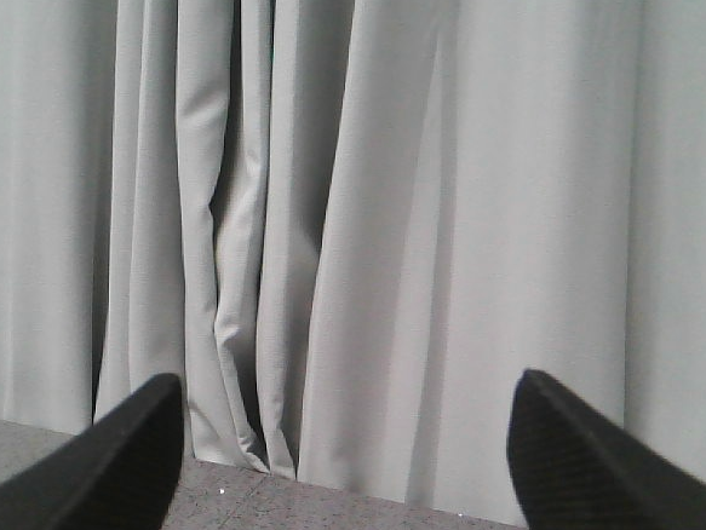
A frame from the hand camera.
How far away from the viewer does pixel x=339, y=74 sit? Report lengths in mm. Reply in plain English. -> I'd estimate 558 mm.
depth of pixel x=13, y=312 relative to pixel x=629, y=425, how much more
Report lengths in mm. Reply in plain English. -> Approximately 118 mm.
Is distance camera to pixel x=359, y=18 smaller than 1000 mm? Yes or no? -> yes
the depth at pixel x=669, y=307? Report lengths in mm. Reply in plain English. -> 509 mm from the camera.
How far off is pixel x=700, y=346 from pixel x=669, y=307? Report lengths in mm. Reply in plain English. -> Around 39 mm.
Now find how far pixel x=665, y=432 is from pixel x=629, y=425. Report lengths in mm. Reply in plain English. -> They're about 28 mm apart.
